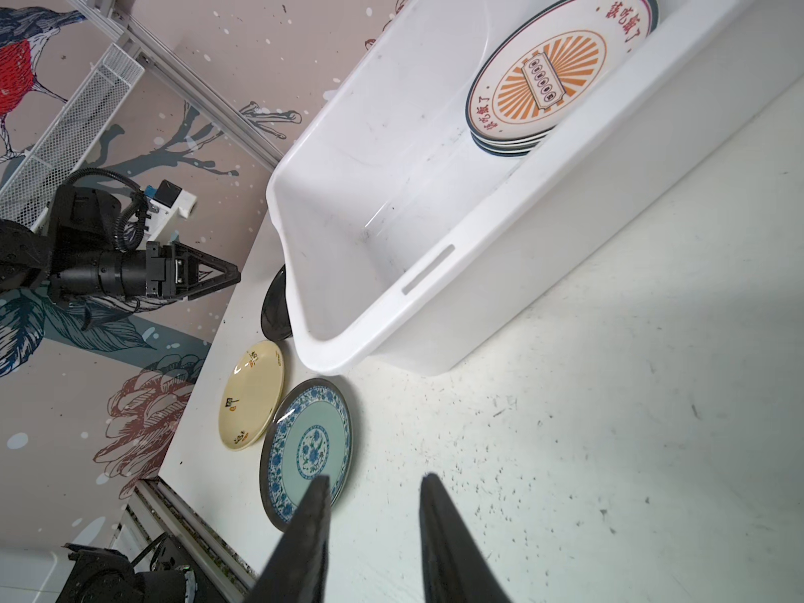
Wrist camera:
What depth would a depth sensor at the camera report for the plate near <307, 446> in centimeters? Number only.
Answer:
39.8
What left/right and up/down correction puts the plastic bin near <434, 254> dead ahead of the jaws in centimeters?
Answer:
right by 3.6, up by 2.0
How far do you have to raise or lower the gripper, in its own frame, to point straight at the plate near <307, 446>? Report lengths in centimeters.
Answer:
down by 23.9
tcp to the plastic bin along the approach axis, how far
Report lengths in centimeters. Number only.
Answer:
12.1
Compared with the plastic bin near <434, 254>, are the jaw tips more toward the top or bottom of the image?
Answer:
bottom
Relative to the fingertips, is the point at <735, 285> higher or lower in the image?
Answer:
higher
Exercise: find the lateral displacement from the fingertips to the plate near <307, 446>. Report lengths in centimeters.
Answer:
left by 7.6
